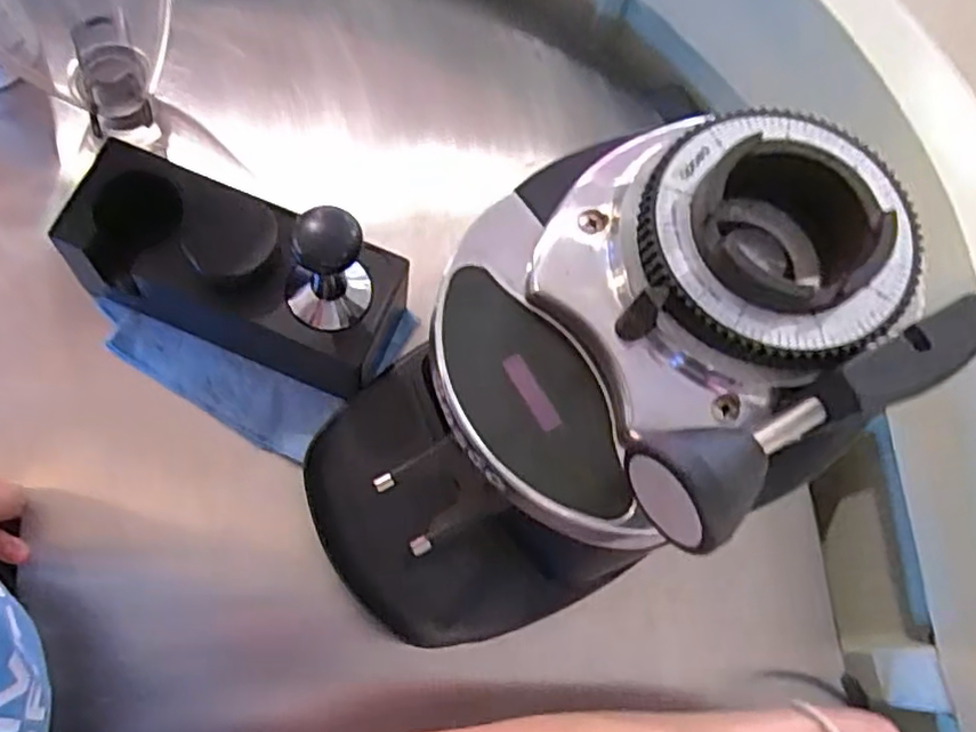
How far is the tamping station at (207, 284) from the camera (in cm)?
51.5
